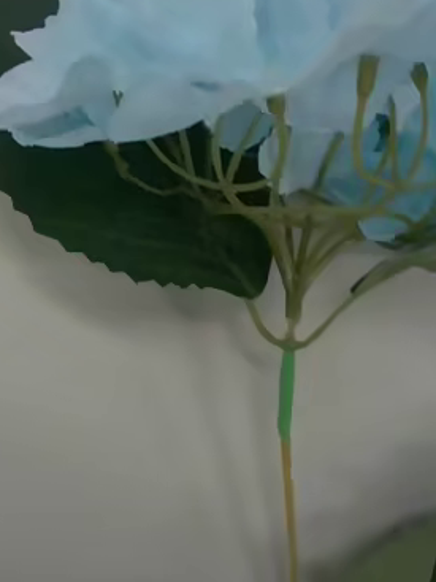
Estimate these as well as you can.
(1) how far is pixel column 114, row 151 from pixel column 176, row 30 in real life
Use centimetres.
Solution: 4.7cm
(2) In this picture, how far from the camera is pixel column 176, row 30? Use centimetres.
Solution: 11.4cm
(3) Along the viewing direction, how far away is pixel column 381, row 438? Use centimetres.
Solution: 23.2cm
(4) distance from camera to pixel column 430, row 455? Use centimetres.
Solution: 23.9cm
